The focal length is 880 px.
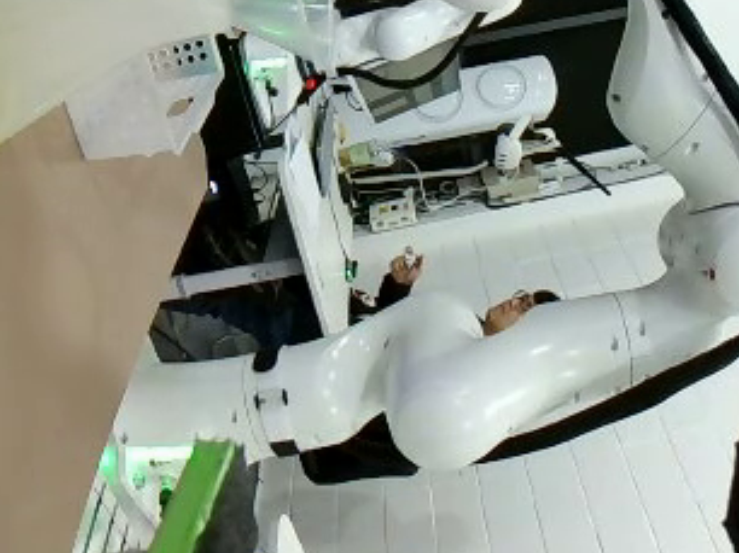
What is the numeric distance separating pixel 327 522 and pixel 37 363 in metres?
3.037

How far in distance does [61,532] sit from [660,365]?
572 millimetres

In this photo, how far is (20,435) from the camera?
463 millimetres

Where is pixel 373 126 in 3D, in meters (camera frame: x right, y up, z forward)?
(0.008, 0.533, 3.097)

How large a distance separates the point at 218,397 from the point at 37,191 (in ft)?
1.221

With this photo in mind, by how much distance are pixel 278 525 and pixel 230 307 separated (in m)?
1.429

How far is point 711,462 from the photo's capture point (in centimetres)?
313.9

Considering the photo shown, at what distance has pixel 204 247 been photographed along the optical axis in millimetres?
2439

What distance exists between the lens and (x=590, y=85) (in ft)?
15.958

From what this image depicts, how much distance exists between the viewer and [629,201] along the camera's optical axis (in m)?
4.791

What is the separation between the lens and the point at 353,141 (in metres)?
3.004

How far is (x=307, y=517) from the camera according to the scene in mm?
3432

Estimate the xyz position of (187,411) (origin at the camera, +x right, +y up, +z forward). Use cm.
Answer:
(-18.5, -13.7, 86.7)

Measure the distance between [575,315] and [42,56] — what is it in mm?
575

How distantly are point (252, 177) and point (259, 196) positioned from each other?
0.210 feet

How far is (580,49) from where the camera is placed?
15.550 ft

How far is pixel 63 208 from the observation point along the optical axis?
57.8cm

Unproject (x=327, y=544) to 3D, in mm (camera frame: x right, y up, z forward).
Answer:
(-181, -1037, 3293)

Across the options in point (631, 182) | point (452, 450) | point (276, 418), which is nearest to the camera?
point (452, 450)

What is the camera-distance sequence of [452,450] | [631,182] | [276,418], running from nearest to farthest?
[452,450] → [276,418] → [631,182]

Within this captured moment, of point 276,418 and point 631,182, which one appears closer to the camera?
point 276,418

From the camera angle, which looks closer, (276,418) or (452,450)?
(452,450)
